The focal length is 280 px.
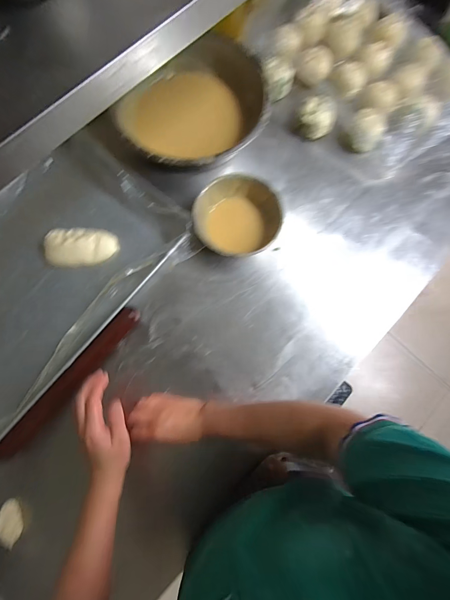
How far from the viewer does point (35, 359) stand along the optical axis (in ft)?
1.73

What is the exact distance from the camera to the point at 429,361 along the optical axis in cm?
151.8

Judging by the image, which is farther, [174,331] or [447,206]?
[447,206]

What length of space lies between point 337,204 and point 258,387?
1.386ft

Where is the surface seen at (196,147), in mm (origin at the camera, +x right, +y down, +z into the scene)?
(-64, -344, 629)

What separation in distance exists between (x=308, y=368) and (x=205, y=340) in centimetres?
20.4

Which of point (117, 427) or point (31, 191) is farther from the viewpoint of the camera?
point (31, 191)

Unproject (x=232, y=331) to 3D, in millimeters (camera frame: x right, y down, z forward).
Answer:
(14, 61, 544)

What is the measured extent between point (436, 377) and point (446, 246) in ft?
3.48

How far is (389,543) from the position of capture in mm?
182

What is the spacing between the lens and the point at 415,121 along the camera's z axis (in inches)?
23.78

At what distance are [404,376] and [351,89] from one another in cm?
131.8

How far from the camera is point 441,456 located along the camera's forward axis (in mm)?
221

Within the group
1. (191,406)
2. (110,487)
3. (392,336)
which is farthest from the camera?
(392,336)

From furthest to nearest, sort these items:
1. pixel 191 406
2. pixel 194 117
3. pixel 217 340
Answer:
1. pixel 194 117
2. pixel 217 340
3. pixel 191 406

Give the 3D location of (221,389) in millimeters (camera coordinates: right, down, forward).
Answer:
(-6, 167, 521)

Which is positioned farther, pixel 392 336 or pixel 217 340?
pixel 392 336

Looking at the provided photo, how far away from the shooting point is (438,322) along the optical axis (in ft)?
4.76

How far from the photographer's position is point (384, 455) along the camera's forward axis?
239mm

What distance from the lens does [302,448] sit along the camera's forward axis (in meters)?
0.36

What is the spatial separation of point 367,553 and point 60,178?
2.416ft

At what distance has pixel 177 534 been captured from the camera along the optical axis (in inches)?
22.96

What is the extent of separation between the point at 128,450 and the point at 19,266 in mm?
417
